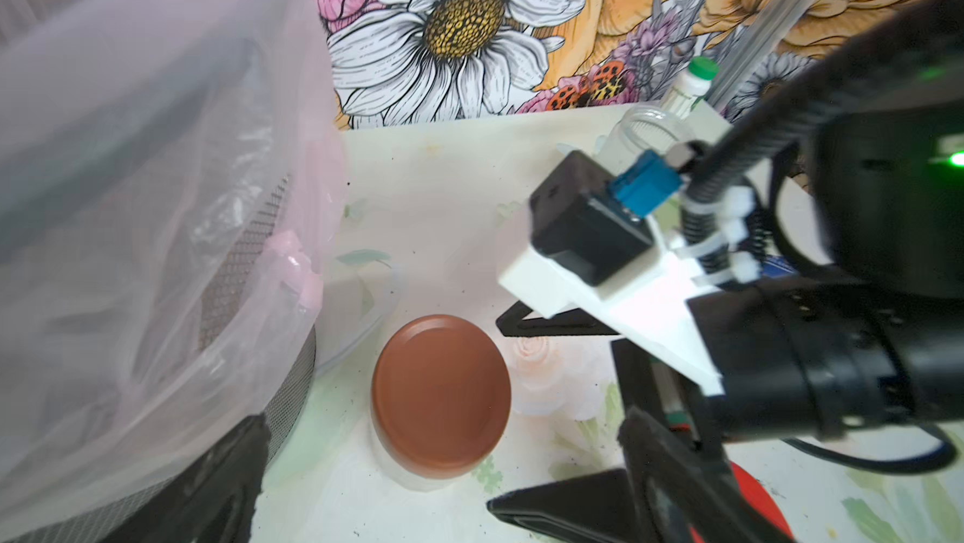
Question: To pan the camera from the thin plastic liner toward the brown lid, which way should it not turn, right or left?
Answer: Left.

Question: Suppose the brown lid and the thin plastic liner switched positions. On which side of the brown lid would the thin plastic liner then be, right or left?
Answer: Right.

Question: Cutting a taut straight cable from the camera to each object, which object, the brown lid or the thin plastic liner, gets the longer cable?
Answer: The brown lid.

